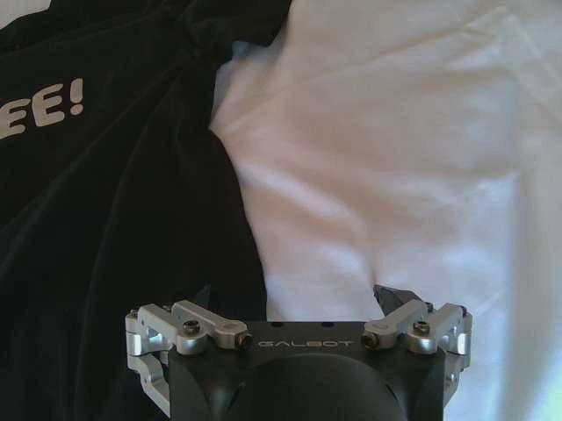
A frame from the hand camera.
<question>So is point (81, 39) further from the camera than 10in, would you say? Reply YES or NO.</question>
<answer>YES</answer>
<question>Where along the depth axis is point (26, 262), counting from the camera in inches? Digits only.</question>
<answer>11</answer>
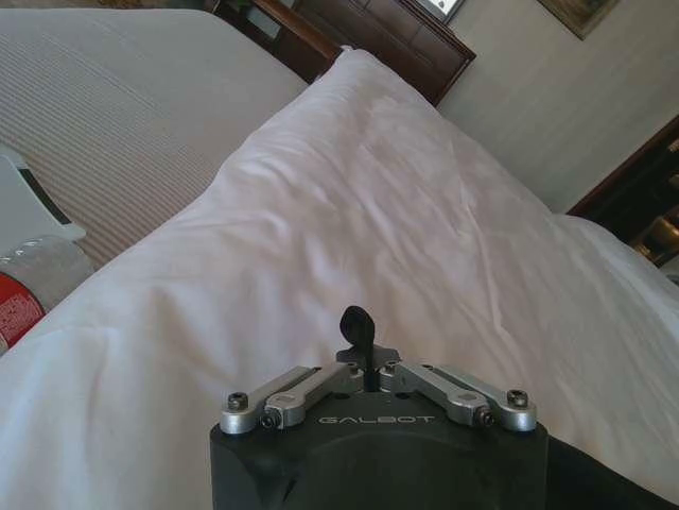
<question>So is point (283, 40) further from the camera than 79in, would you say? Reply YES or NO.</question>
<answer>YES</answer>
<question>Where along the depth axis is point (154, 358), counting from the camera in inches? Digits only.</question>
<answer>8</answer>
